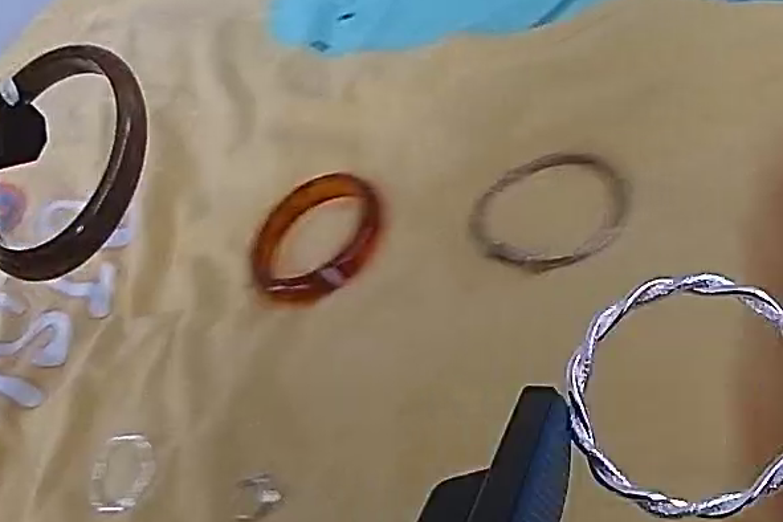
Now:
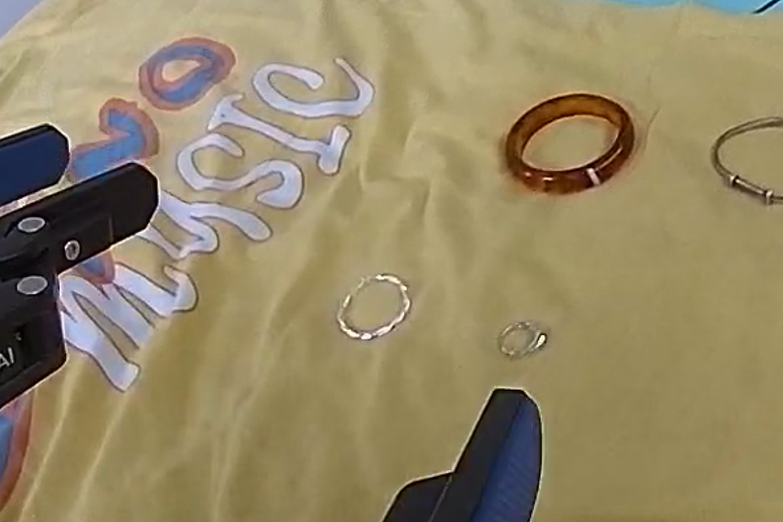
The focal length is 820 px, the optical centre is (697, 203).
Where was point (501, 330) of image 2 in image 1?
[233, 489]
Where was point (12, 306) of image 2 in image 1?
moved
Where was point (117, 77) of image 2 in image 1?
out of view
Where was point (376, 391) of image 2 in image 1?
out of view
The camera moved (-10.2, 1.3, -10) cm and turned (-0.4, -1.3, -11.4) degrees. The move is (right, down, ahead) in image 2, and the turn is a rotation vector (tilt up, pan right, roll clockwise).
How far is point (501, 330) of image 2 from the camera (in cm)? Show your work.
Match in image 1: (233, 489)
Lens distortion: too large to triangulate
Estimated depth ≈ 37.7 cm
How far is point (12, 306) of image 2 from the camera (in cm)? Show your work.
Match in image 1: it moved, so can't triangulate
Estimated depth ≈ 11.3 cm
